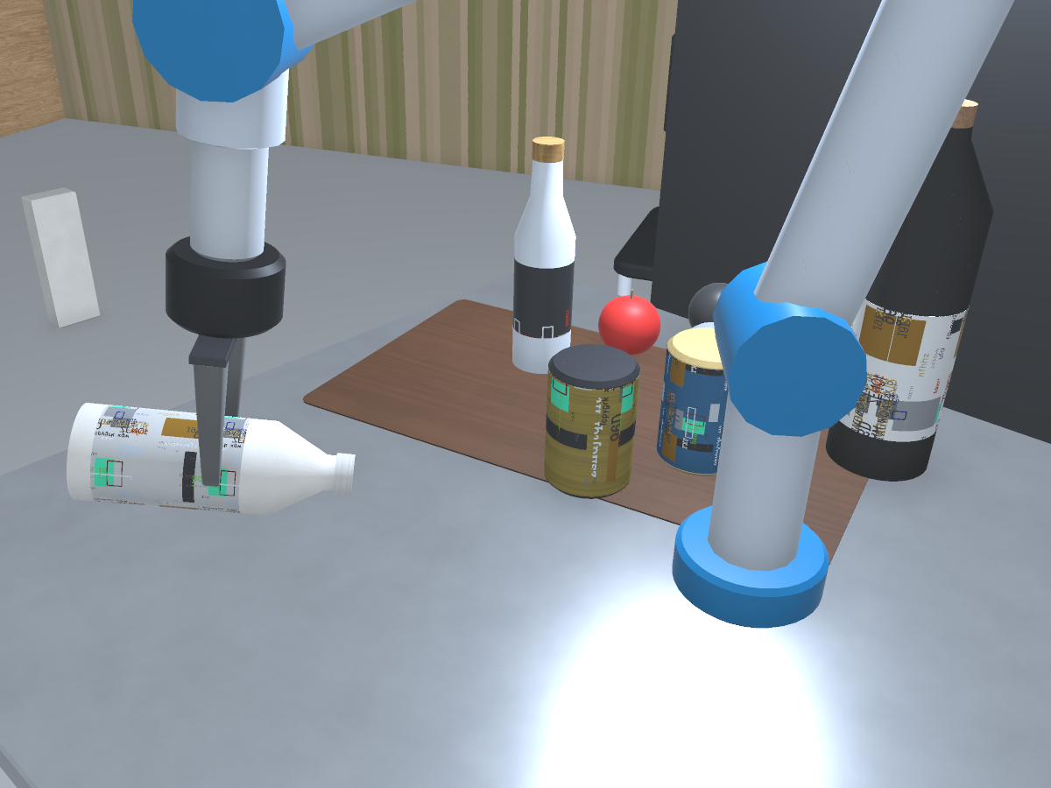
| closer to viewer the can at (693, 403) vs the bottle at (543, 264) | The can |
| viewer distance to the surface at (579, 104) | 156 inches |
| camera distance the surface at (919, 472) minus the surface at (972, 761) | 11 inches |
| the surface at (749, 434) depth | 25 inches |
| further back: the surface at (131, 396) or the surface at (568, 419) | The surface at (131, 396) |
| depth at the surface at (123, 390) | 96 inches |
